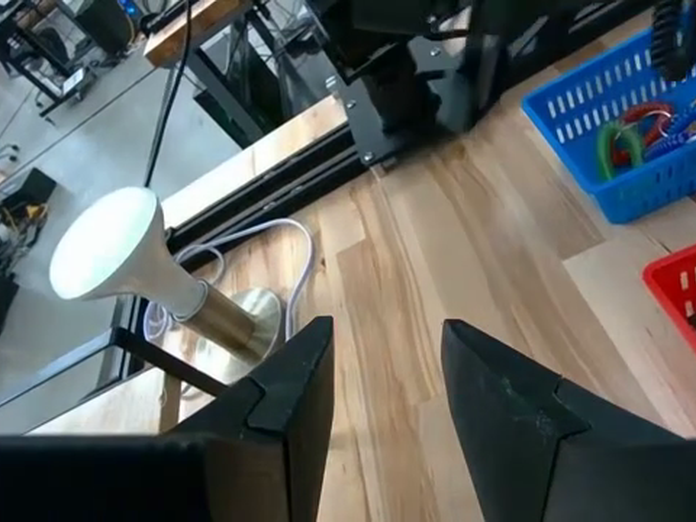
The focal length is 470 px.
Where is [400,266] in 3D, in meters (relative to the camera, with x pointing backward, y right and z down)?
(-0.394, 0.044, 0.004)

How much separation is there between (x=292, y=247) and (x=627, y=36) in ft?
1.176

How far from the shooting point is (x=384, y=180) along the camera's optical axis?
0.466m

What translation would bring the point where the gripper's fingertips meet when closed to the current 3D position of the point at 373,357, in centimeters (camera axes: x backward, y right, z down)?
(-24.8, 0.8, 5.4)

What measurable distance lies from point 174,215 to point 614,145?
54.0cm

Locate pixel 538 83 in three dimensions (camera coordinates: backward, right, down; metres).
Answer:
(-0.428, 0.175, -0.163)

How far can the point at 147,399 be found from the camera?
0.768 ft

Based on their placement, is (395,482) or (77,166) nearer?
(395,482)

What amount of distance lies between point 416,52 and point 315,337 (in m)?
0.459

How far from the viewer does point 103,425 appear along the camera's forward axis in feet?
0.788

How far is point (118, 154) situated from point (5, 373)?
1.769 metres

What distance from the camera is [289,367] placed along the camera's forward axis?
0.259ft

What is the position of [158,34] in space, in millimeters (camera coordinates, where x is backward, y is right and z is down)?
(-1346, -542, -651)

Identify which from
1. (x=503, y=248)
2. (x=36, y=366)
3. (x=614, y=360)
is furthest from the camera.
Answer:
(x=36, y=366)

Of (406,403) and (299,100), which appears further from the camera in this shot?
(299,100)

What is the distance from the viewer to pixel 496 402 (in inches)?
3.00

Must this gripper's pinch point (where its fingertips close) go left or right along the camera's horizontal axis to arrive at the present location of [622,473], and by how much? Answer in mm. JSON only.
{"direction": "right", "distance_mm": 17}

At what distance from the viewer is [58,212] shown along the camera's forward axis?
3.573m

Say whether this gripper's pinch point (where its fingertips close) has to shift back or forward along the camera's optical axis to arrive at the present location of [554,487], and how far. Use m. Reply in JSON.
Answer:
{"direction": "back", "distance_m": 0.050}

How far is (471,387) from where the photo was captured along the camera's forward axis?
3.39 inches

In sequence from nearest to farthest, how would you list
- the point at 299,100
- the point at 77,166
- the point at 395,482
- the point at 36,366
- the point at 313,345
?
the point at 313,345, the point at 395,482, the point at 299,100, the point at 36,366, the point at 77,166

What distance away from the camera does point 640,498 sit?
4.4 centimetres

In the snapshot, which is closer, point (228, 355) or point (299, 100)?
point (228, 355)

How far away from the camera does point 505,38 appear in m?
0.225

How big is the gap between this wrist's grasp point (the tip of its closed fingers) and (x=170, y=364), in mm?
168

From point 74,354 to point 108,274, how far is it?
0.277ft
